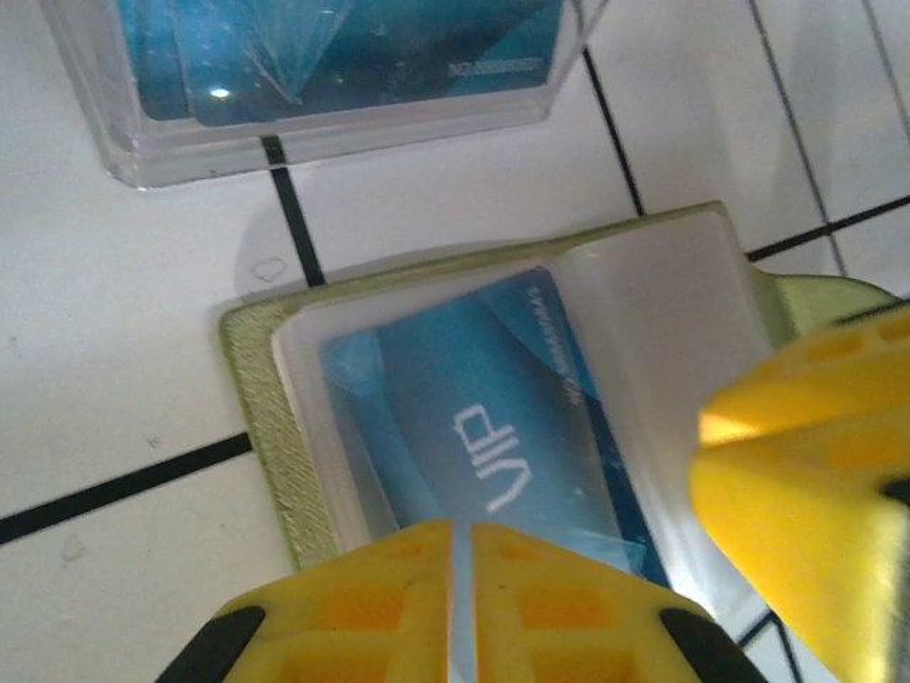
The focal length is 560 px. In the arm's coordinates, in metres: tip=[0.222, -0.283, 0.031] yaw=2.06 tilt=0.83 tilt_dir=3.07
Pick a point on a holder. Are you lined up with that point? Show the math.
Holder: at (343, 73)
Going straight down, the gripper lands at: (402, 535)
Offset right in the image ≈ -0.022 m
Offset up in the image ≈ 0.086 m
Image right, in the arm's axes = (cos(yaw), sin(yaw)) = (cos(2.06), sin(2.06)) = (-0.470, 0.883)
Image up, in the arm's axes = (-sin(yaw), cos(yaw)) = (-0.883, -0.470)
Move = offset right × image right + offset up × image up = -0.022 × (-0.470, 0.883) + 0.086 × (-0.883, -0.470) = (-0.066, -0.060) m
Goal = tip + move = (0.222, -0.283) + (-0.066, -0.060) = (0.156, -0.343) m
Length of the move = √((-0.066)² + (-0.060)²) = 0.089 m
Lined up (within 0.02 m)? 0.089 ≥ 0.02, so no
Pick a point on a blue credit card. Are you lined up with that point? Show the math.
Blue credit card: at (469, 429)
Going straight down, the gripper lands at: (402, 535)
Offset right in the image ≈ 0.009 m
Offset up in the image ≈ 0.020 m
Image right, in the arm's axes = (cos(yaw), sin(yaw)) = (cos(2.06), sin(2.06)) = (-0.470, 0.883)
Image up, in the arm's axes = (-sin(yaw), cos(yaw)) = (-0.883, -0.470)
Move = offset right × image right + offset up × image up = 0.009 × (-0.470, 0.883) + 0.020 × (-0.883, -0.470) = (-0.022, -0.001) m
Goal = tip + move = (0.222, -0.283) + (-0.022, -0.001) = (0.200, -0.284) m
Length of the move = √((-0.022)² + (-0.001)²) = 0.022 m
Lined up (within 0.02 m)? 0.022 ≥ 0.02, so no
